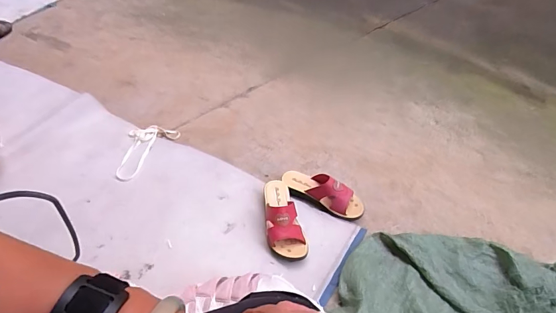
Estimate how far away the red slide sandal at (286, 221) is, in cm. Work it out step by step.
Edge pixels: (268, 181), (293, 260)
True size ≈ 20.0 cm
Apparent size = √((293 − 268)² + (260 − 181)²) = 83 px
Focal length ≈ 370 px
Distance from the camera = focal length × true size ÷ apparent size = 370 × 20.0 ÷ 83 = 89.2 cm
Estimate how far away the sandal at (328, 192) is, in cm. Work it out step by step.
Edge pixels: (285, 172), (363, 213)
True size ≈ 22.9 cm
Apparent size = √((363 − 285)² + (213 − 172)²) = 88 px
Distance from the camera = focal length × true size ÷ apparent size = 370 × 22.9 ÷ 88 = 96.3 cm
